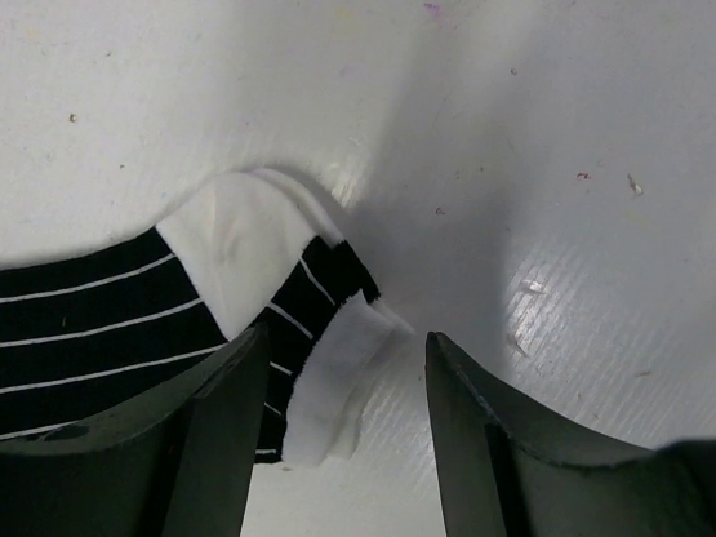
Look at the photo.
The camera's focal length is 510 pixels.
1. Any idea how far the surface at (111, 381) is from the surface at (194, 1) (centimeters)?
13.0
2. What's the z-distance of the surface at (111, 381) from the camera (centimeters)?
18.0
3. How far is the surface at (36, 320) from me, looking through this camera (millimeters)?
182
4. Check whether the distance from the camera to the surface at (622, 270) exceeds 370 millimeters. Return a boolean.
False
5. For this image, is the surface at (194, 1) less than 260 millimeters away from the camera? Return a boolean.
True
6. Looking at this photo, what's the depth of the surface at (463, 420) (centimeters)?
9.2
